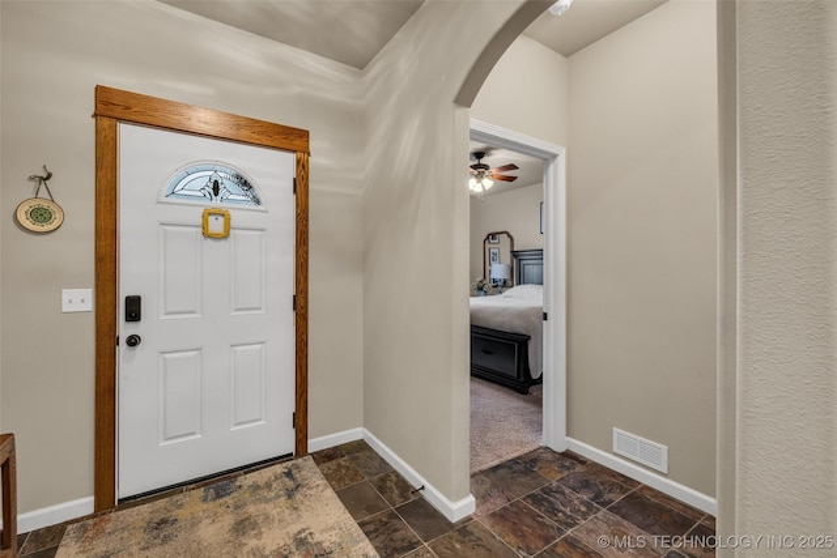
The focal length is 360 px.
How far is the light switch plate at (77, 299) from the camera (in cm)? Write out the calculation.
Edges: (61, 300), (93, 300)
True size ~ 16.5 cm
Apparent size = 93 - 61 = 32 px
Distance = focal length * true size / apparent size = 360 * 16.5 / 32 = 185.6 cm
